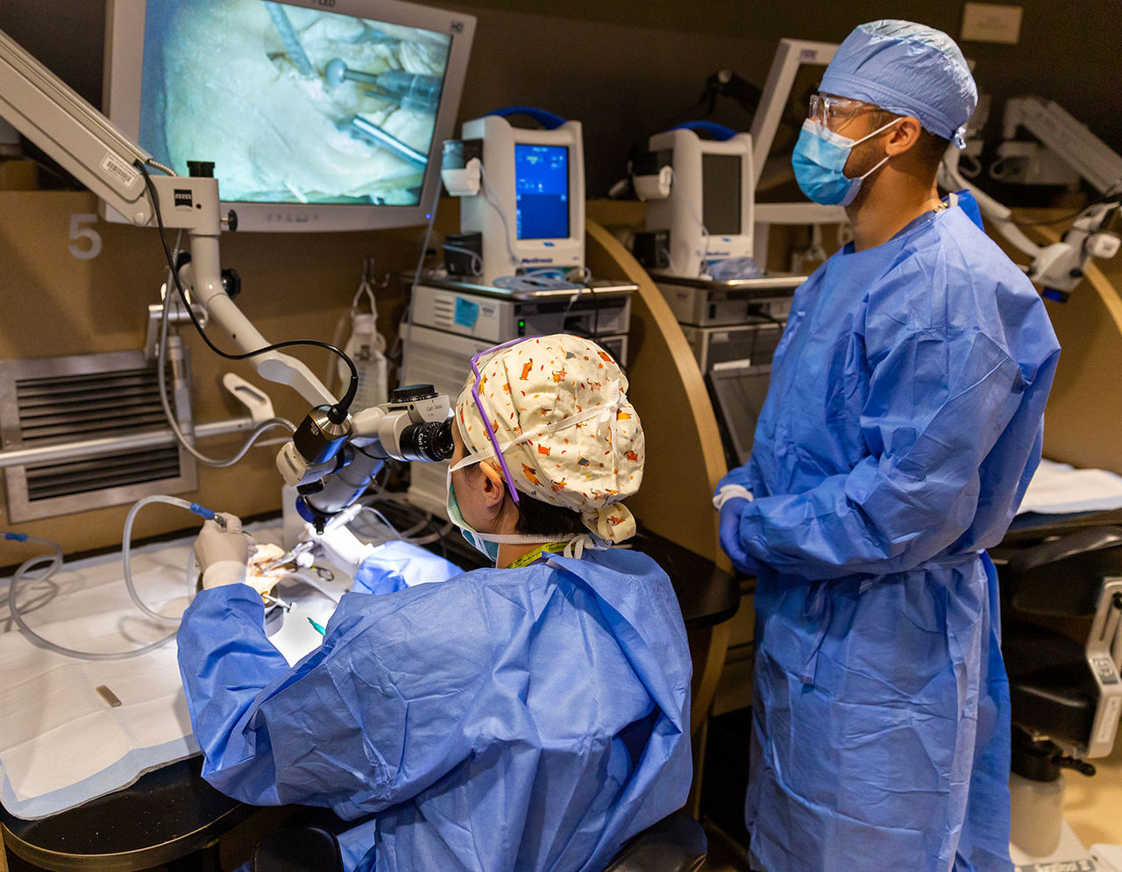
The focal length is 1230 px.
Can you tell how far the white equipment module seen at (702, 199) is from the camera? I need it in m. The depth is 2.44 m.
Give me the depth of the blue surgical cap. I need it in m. The depth is 1.80 m.
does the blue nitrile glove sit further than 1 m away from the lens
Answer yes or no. yes
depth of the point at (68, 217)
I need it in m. 1.96 m.
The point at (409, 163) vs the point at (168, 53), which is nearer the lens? Closer: the point at (168, 53)
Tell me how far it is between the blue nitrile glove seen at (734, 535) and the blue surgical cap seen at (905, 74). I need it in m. 0.75 m
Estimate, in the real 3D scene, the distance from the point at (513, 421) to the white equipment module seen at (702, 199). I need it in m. Straight line: 1.13 m.
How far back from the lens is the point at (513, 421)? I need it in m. Estimated at 1.47 m.
